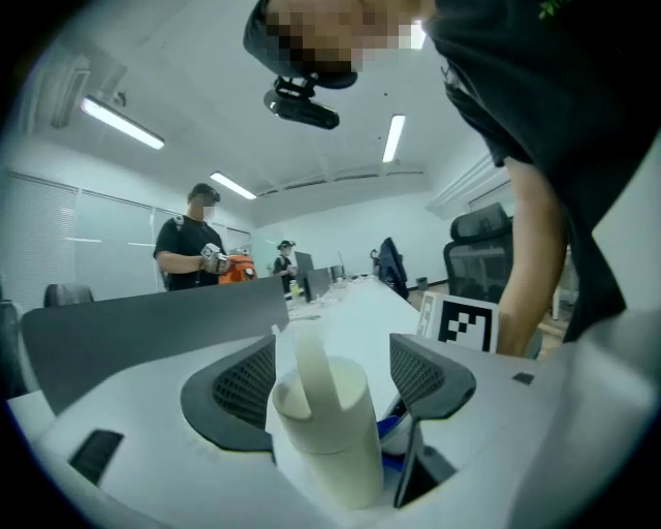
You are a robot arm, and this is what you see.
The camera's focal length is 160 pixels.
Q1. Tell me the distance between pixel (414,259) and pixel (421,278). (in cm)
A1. 46 cm

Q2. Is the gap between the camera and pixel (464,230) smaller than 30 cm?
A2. no

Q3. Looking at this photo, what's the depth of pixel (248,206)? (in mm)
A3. 3739 mm

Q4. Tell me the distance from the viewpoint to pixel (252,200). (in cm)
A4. 393 cm

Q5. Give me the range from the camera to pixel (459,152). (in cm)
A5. 209 cm

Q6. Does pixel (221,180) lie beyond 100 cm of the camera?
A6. yes

